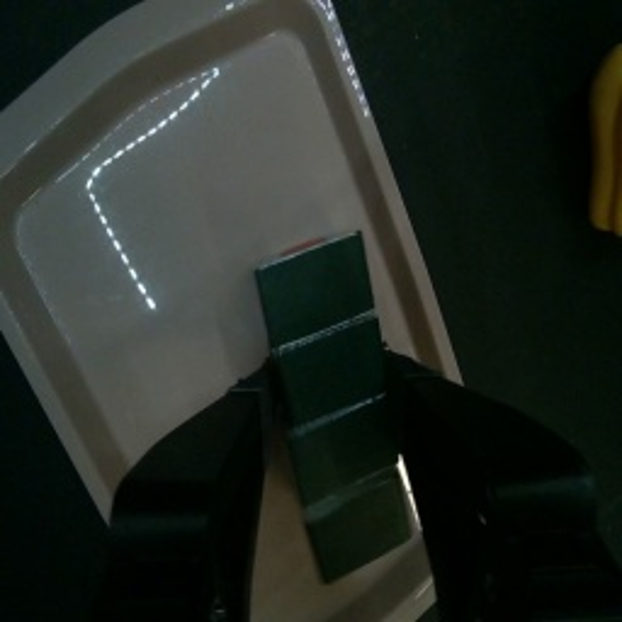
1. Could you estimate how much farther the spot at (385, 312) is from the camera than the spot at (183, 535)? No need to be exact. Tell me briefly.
0.10 metres, approximately.
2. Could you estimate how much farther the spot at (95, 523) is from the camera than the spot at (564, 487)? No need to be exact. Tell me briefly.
0.09 metres, approximately.
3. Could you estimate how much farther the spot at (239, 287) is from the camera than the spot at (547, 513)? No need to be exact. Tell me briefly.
0.08 metres, approximately.
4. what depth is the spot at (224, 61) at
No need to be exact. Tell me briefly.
Roughly 0.14 metres.
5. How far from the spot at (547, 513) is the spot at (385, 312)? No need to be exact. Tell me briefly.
Roughly 0.10 metres in a straight line.
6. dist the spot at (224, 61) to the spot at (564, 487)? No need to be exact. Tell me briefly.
Around 0.15 metres.
